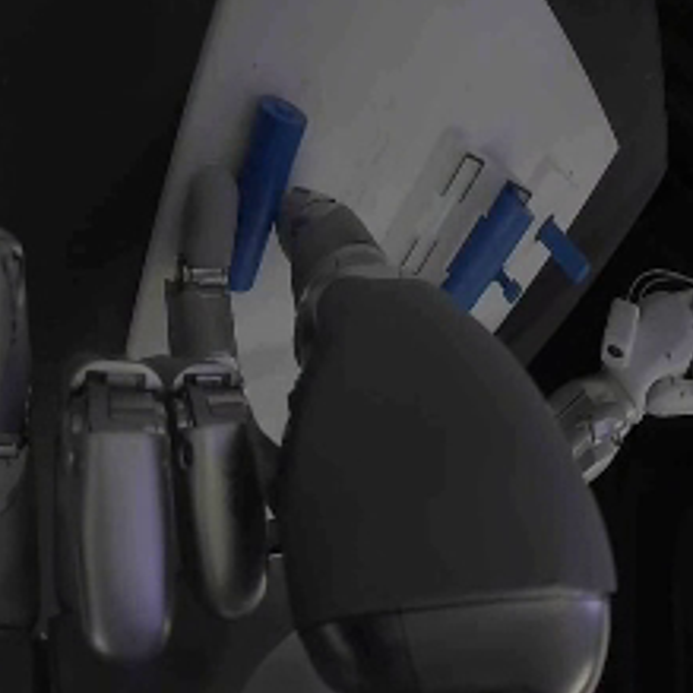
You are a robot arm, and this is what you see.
Q: Is the bar at (267, 185) less than 8 centimetres out from the lens? Return a boolean.
A: false
Q: From this vantage point, how far off is pixel (343, 159)? Round it. Spell it out.
A: fourteen centimetres
Q: I need the actual distance from the bar at (267, 185) to pixel (549, 242), not the on-screen one. Round it. Spell it out.
A: twenty-six centimetres
Q: So how far away from us is pixel (156, 143) in this picture? Round it. Spell it out.
A: ten centimetres
Q: Depth to pixel (549, 242), please. Round it. Spell it out.
A: thirty centimetres
Q: What is the distance between pixel (574, 267) and pixel (643, 223), measured point to point? Round it. Spell it out.
A: one hundred eight centimetres
